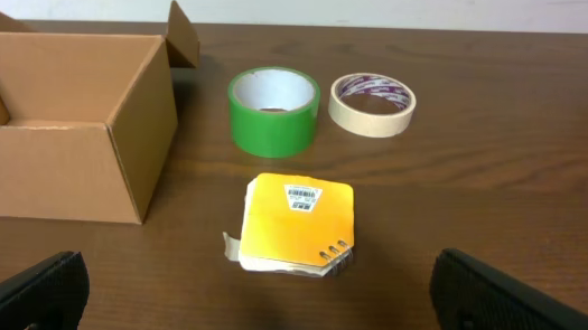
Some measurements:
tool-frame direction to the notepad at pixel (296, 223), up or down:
down
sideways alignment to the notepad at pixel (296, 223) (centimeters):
right by 2.9
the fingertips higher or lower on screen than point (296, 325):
higher
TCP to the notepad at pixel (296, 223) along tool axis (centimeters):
15.1
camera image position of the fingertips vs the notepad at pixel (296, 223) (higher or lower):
lower
